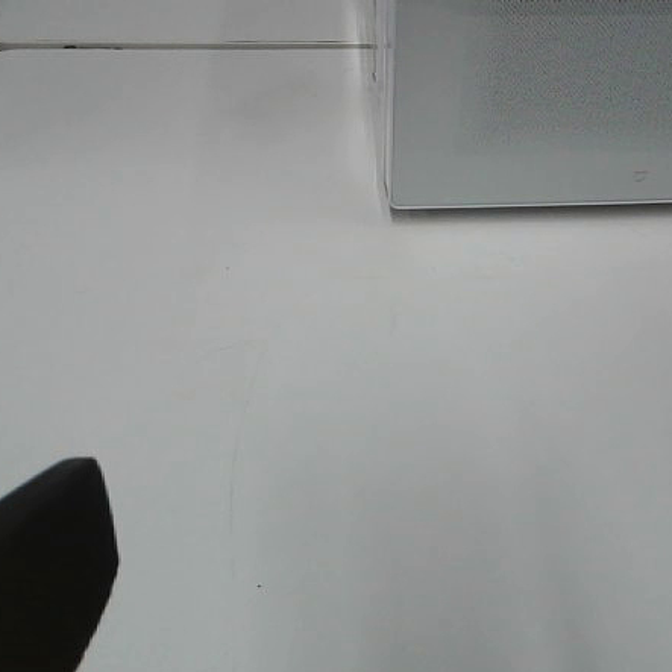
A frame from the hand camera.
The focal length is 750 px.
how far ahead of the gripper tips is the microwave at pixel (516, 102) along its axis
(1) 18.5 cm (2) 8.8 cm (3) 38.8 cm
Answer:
3
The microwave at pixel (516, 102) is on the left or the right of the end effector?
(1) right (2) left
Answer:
1
